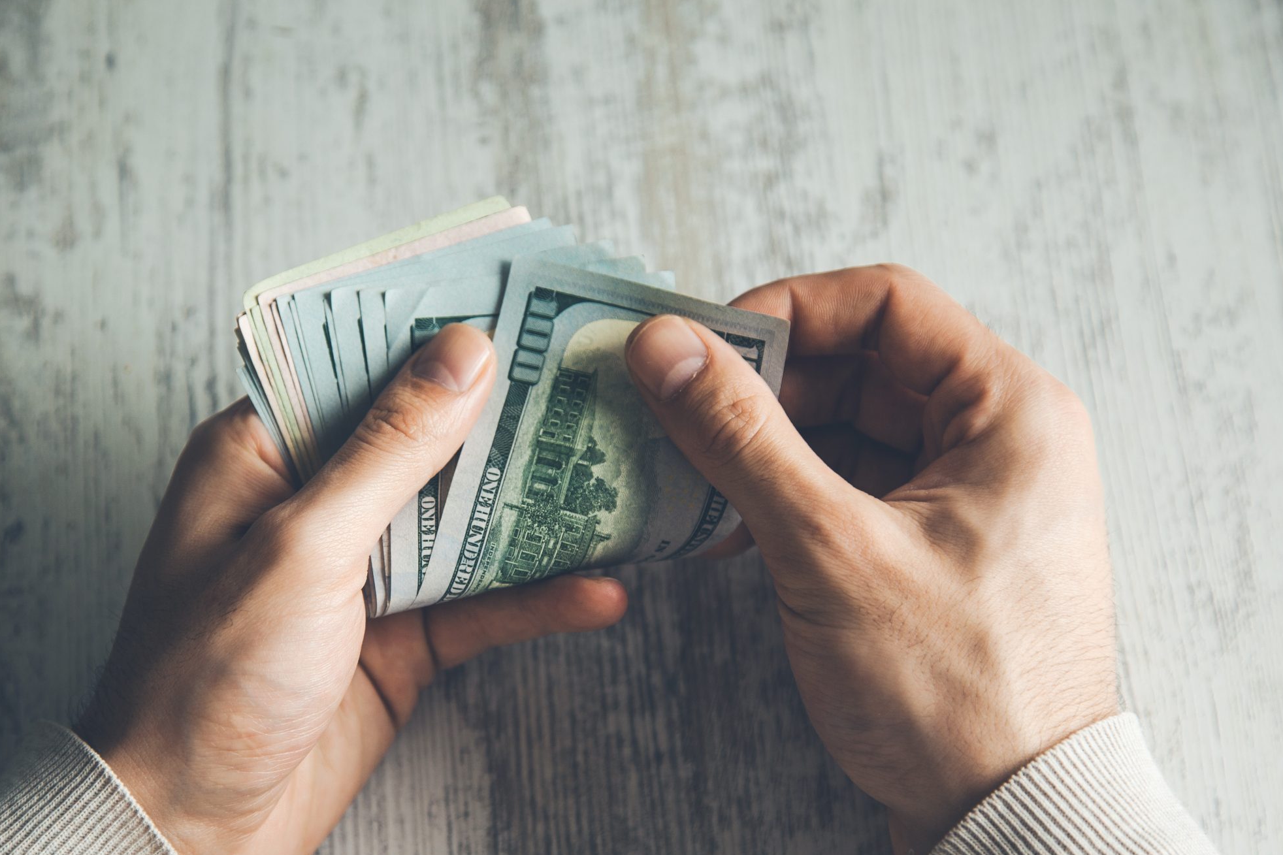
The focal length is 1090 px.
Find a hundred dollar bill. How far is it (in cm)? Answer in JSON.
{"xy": [579, 440], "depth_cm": 20.6}
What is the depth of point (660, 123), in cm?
25.7
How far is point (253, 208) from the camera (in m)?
0.255
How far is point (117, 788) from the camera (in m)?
0.192
